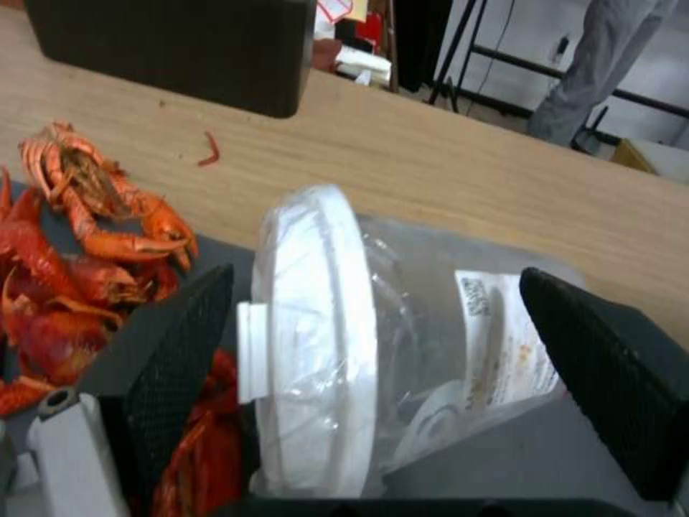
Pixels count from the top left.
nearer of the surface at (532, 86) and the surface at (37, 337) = The surface at (37, 337)
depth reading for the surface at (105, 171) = 21.3cm
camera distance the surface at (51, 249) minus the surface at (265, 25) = -12.4cm
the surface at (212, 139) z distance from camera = 28.2cm
